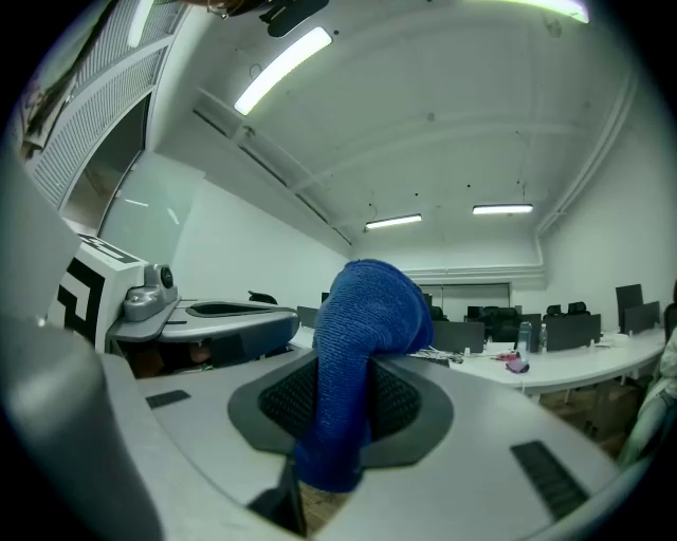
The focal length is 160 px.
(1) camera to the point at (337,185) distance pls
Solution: Approx. 3.05 m
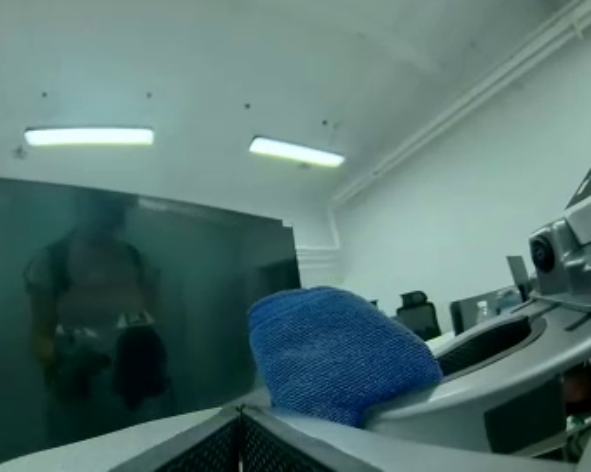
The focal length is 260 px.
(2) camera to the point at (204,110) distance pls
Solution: Approx. 2.68 m
